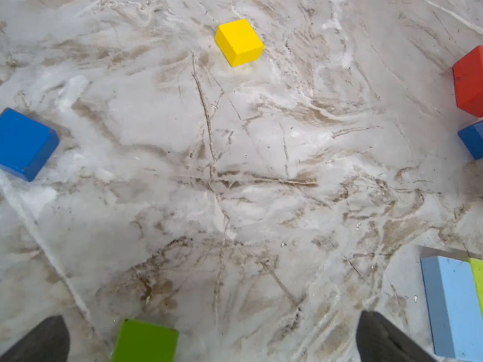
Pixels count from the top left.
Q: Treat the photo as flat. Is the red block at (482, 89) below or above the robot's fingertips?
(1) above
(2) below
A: (1) above
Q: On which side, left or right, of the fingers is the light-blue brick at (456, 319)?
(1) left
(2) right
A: (2) right
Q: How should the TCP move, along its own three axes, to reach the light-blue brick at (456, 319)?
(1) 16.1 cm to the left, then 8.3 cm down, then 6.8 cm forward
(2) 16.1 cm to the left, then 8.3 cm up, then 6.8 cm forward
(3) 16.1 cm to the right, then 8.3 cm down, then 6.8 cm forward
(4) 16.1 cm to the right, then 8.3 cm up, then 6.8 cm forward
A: (3) 16.1 cm to the right, then 8.3 cm down, then 6.8 cm forward
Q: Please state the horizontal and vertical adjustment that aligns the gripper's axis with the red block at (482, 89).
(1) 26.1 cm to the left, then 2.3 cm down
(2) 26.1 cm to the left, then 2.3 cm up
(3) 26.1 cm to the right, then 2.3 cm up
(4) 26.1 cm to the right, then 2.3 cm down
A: (3) 26.1 cm to the right, then 2.3 cm up
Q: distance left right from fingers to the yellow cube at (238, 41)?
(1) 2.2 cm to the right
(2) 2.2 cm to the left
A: (1) 2.2 cm to the right
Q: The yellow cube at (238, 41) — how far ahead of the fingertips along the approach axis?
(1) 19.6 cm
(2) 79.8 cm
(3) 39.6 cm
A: (1) 19.6 cm
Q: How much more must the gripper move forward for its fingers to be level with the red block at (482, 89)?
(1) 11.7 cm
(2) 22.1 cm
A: (2) 22.1 cm
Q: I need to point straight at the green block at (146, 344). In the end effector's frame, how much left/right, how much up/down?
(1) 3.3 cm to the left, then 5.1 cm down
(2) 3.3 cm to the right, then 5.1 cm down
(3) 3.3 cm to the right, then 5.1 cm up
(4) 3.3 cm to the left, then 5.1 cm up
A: (1) 3.3 cm to the left, then 5.1 cm down
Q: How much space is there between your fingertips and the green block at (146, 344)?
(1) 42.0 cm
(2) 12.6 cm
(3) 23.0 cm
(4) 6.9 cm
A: (4) 6.9 cm
